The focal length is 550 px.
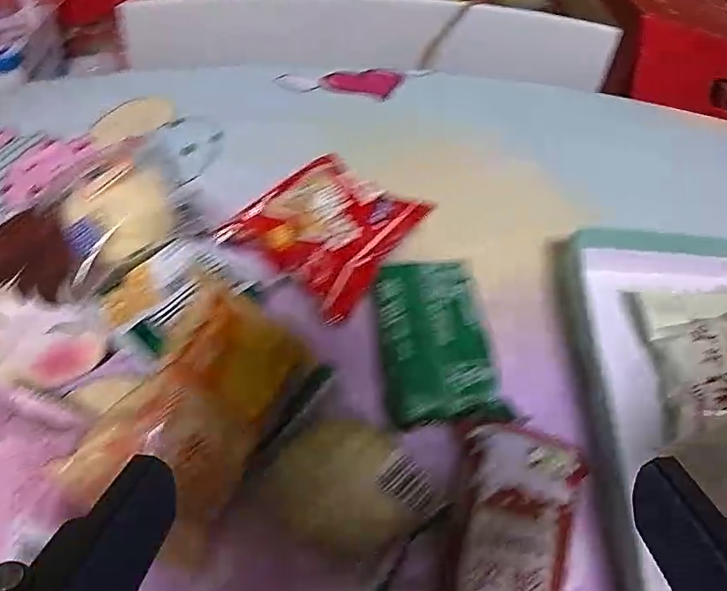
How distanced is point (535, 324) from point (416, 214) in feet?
0.250

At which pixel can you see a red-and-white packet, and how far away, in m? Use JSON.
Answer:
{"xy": [514, 525], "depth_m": 0.169}

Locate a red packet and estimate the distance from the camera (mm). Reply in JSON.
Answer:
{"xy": [327, 229], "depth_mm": 230}

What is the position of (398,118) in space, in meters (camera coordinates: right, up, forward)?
(0.021, 0.112, 0.333)

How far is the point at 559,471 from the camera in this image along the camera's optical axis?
183 mm

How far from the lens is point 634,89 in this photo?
1.417ft

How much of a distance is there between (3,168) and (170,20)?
0.176 m

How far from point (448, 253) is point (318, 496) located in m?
0.141

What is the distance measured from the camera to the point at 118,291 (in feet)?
0.733

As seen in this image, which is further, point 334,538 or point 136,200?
point 136,200

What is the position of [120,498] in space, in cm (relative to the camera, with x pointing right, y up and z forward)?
(-4.3, -3.5, 8.4)

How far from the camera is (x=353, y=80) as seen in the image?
0.357m

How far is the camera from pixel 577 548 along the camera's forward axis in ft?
0.611

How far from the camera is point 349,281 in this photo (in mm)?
227

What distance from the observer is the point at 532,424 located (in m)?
0.219

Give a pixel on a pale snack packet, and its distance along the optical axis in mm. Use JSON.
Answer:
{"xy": [700, 370], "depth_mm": 210}

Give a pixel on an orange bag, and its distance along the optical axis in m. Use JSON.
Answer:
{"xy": [216, 379], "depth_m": 0.178}

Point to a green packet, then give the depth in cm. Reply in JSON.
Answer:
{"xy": [435, 339], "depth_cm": 21.5}

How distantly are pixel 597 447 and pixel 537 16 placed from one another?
0.329 metres

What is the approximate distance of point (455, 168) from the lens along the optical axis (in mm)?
308

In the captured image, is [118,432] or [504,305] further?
[504,305]

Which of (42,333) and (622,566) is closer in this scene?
(622,566)
